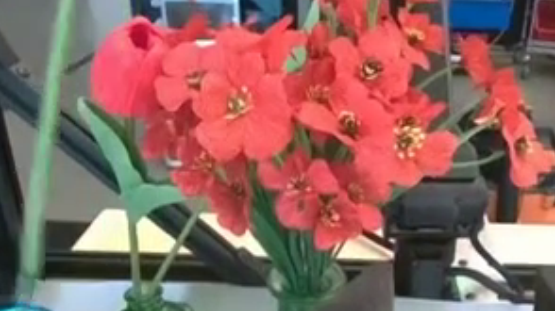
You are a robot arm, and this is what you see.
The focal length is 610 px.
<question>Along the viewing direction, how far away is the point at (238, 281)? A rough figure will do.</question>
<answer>Roughly 22 in.</answer>
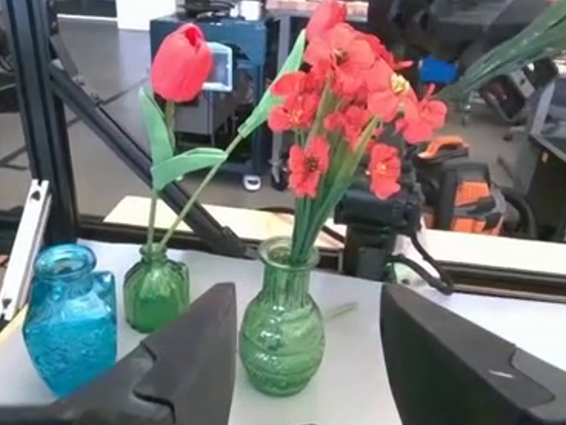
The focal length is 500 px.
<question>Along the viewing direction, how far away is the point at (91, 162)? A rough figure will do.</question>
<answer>Roughly 113 in.</answer>
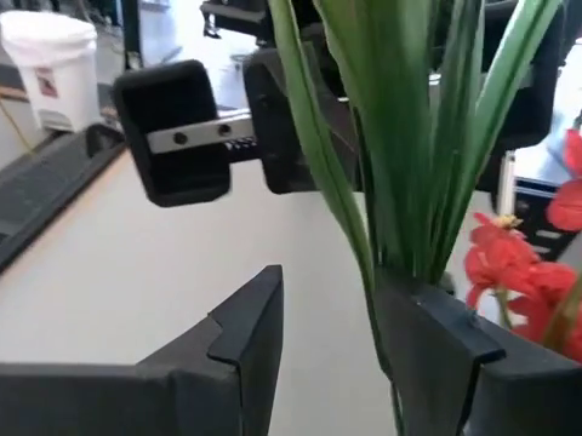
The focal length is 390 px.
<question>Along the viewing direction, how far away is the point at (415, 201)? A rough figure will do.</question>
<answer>Roughly 4 in.</answer>
